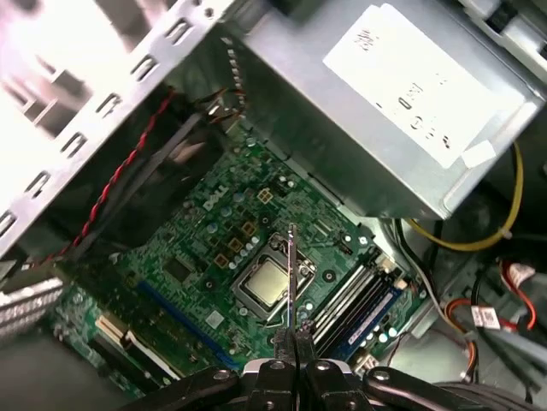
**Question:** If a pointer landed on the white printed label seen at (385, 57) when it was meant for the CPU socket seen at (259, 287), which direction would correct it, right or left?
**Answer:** left

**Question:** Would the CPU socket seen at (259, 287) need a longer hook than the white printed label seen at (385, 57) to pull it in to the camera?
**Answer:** yes

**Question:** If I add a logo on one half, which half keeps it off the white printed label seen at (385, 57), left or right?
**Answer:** left

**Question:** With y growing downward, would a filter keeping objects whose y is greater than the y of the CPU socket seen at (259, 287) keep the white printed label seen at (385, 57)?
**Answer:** no

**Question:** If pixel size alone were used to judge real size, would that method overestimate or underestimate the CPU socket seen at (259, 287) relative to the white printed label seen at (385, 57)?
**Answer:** underestimate

